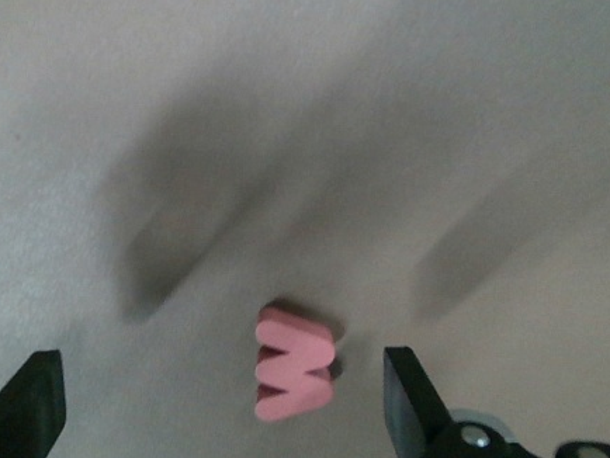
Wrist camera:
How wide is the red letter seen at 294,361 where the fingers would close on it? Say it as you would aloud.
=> Twenty-three millimetres
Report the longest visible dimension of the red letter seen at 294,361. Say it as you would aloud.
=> Thirty-three millimetres
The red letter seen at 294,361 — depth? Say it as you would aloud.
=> One hundred sixty-five millimetres
